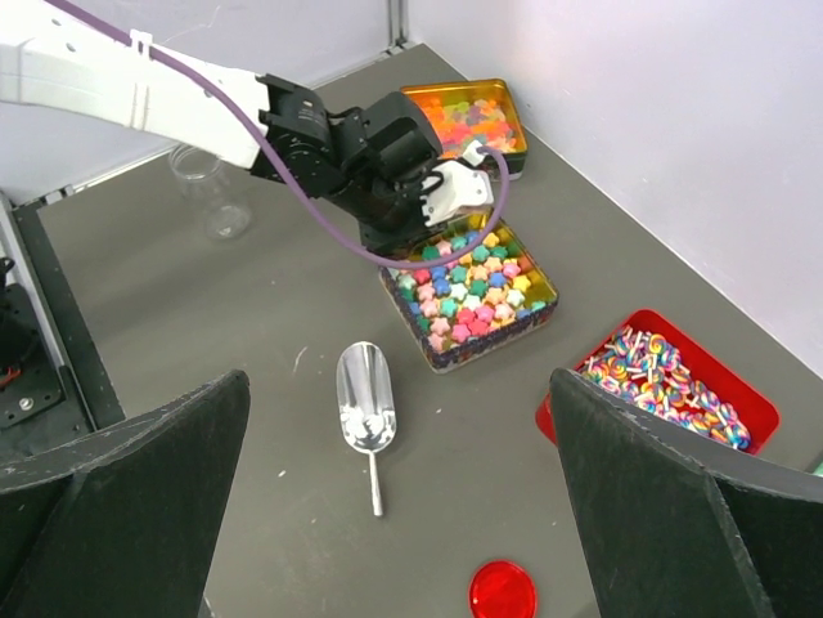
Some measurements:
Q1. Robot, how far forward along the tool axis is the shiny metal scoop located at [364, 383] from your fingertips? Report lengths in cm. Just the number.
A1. 21.2

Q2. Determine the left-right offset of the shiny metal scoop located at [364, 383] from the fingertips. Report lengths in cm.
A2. left by 4.6

